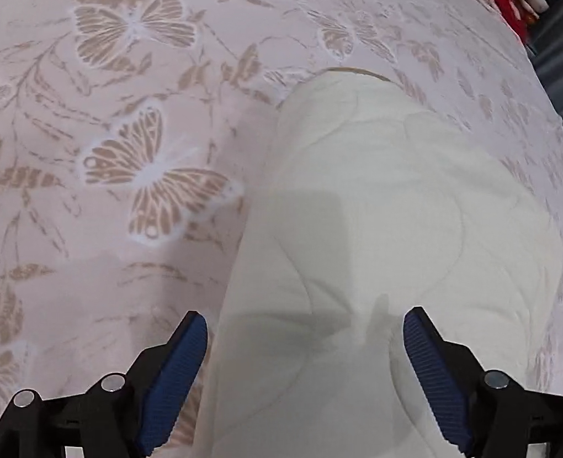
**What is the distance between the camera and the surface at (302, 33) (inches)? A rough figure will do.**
That's 14 in.

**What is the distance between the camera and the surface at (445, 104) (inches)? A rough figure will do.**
That's 17 in.

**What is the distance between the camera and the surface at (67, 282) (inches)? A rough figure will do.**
That's 7 in.

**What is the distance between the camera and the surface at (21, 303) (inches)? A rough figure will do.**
That's 6 in.

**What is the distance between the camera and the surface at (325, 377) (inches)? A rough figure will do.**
That's 5 in.

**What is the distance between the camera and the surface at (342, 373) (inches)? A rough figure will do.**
That's 5 in.

